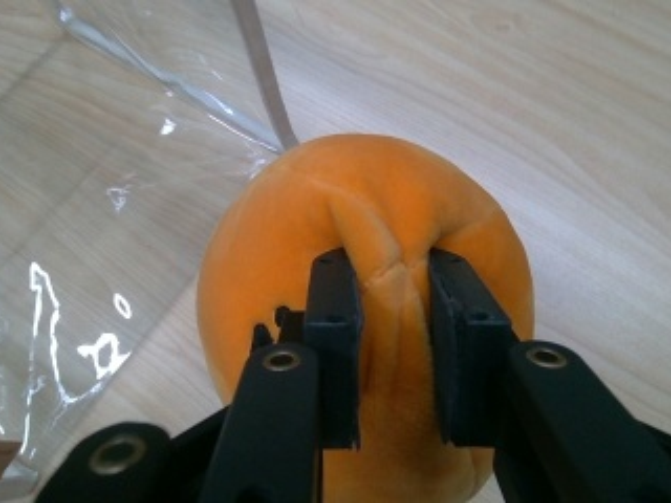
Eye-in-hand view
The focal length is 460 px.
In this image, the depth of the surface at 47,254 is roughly 28.7 cm.
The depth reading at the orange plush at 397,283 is 8.9 cm.
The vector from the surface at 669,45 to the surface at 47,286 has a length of 43.4 cm.
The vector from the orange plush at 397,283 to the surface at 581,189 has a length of 23.7 cm.
